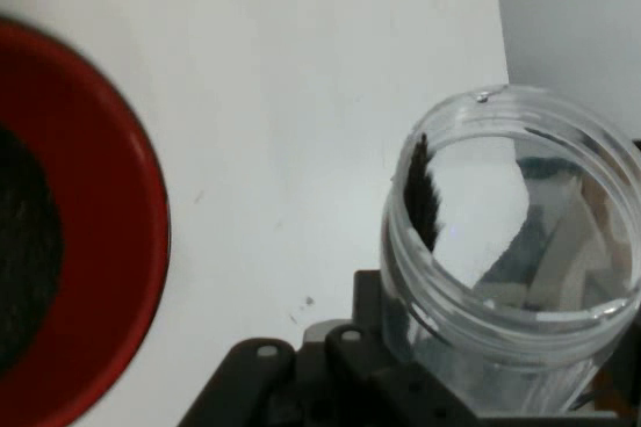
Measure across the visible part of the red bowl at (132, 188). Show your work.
True size ≈ 13.8 cm
Edges: (84, 58), (84, 413)
Size in pixels = 413 − 58 = 355 px
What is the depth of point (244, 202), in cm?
43.2
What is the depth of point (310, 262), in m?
0.484
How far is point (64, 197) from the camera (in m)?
0.312
